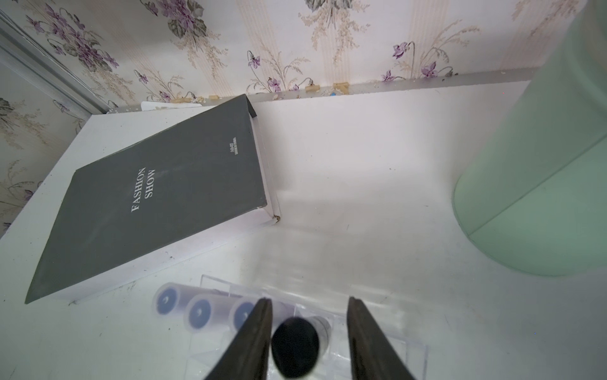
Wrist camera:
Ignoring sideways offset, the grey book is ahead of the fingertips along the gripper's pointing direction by 0.14 m.
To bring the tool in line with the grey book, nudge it left.
